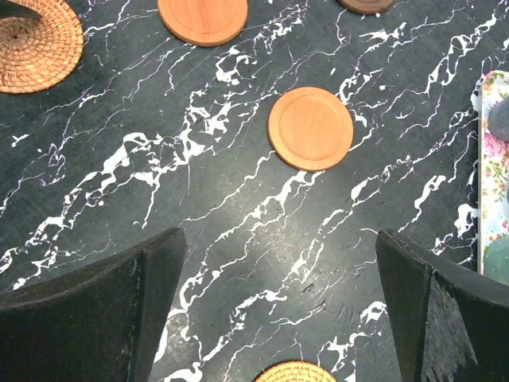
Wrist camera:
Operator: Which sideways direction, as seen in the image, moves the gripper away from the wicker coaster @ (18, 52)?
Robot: right
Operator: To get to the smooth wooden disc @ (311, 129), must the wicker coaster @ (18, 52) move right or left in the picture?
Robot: right
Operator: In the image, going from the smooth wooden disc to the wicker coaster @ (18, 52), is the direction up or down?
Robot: up
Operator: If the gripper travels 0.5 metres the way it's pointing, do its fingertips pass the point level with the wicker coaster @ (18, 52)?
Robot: yes
